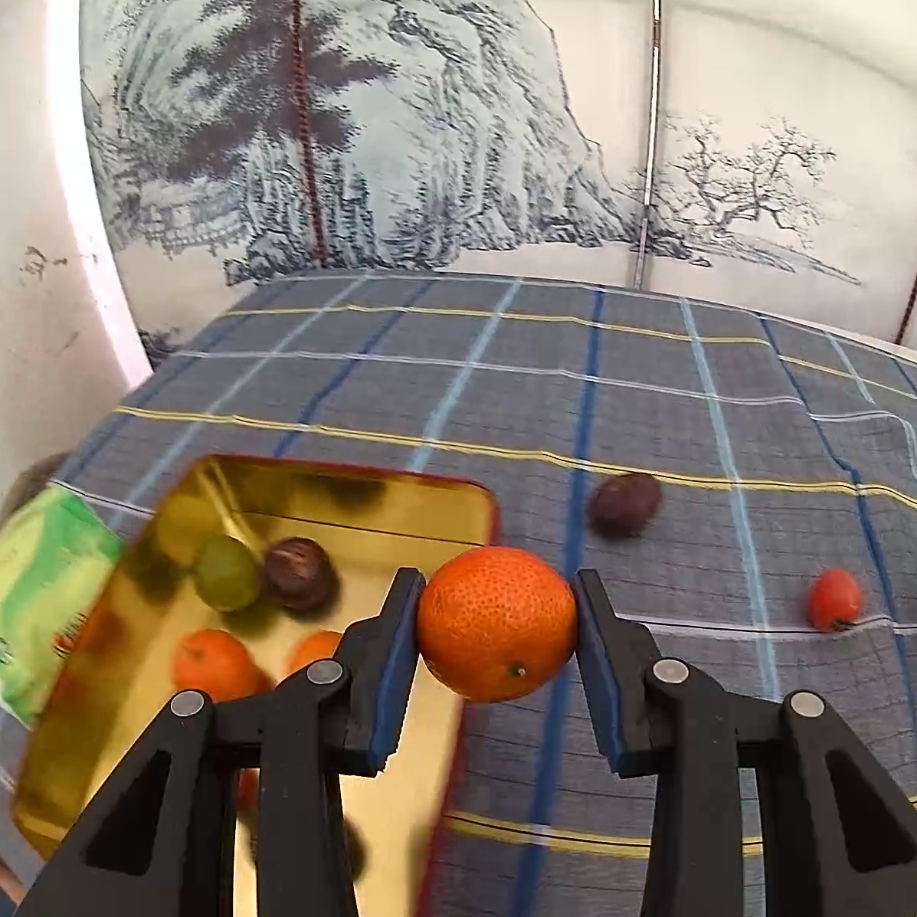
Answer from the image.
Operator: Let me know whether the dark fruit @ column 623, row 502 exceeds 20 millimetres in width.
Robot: Yes.
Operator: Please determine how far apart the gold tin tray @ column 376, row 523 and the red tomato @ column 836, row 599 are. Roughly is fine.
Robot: About 249 millimetres.
